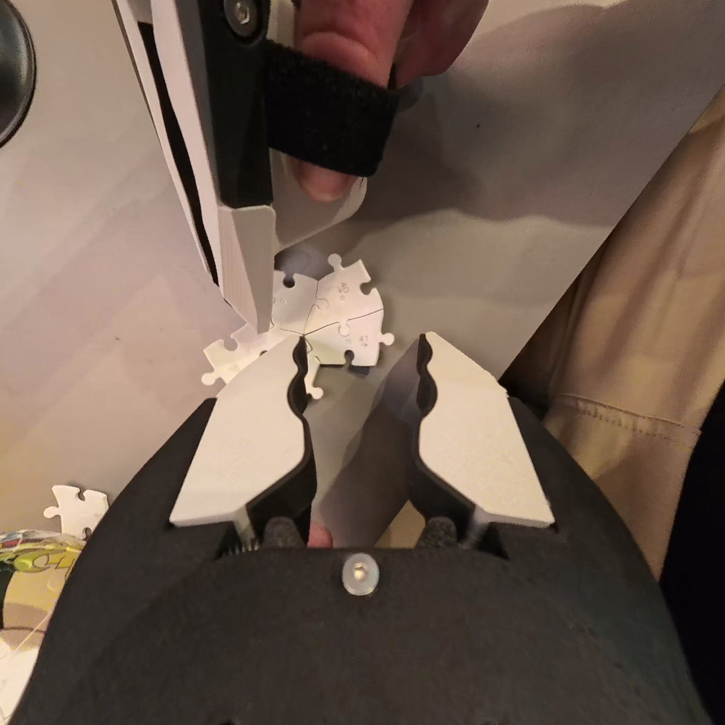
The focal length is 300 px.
Prompt: How long would a straight line from the spot at x=644, y=315 to the spot at x=115, y=137 be? I need it in mm.
Response: I get 280 mm.

Prompt: How much is the distance from the spot at x=617, y=112 to the spot at x=144, y=63? I need it in mm.
Response: About 183 mm, straight-line.

Prompt: Is the spot at x=644, y=315 nearer than 250 mm to the camera or not?
Response: yes

Prompt: Could you estimate how far the spot at x=602, y=57 is from the camera? I need it in mm.
Response: I'd estimate 133 mm.

Prompt: What's farther from the viewpoint: the spot at x=617, y=112 or the spot at x=205, y=505?
Response: My answer is the spot at x=617, y=112.

Prompt: Camera distance of the spot at x=144, y=63? I need it in mm.
Response: Depth: 89 mm.

Prompt: What distance separates the spot at x=115, y=137 from the camera? I need it in mm.
Response: Somewhere near 154 mm.

